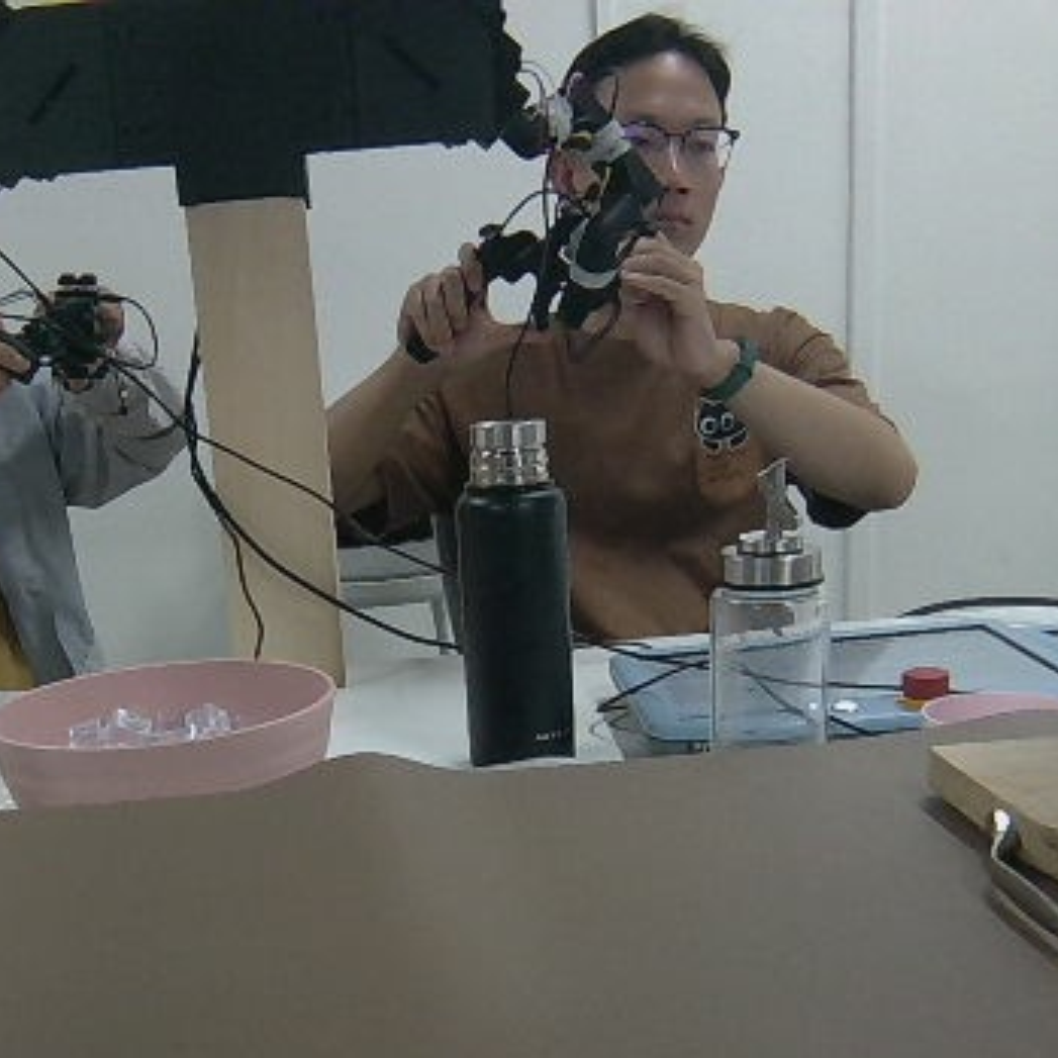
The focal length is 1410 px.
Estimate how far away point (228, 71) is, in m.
1.066
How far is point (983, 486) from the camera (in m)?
2.506
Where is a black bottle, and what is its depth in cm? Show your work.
Position in the image: (513, 516)
Edges: (460, 594), (569, 589)
Size in the image = √((569 − 460)² + (594 − 589)²) = 109 px
True size ≈ 7.0 cm
Distance from the camera = focal length × true size / size in the image = 1410 × 7.0 / 109 = 90.6 cm
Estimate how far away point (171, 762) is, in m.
0.700
